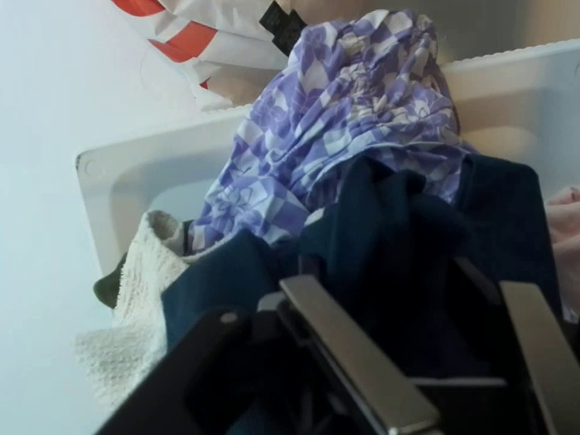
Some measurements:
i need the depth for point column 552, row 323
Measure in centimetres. About 10.6 cm from the camera.
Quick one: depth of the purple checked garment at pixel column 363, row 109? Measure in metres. The camera is 0.231 m from the purple checked garment at pixel column 363, row 109.
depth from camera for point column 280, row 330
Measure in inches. 4.7 in, roughly.
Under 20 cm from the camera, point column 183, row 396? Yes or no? Yes
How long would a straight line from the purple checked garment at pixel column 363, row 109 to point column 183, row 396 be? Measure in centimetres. ~18.0 cm
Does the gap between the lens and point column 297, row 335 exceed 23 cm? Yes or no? No
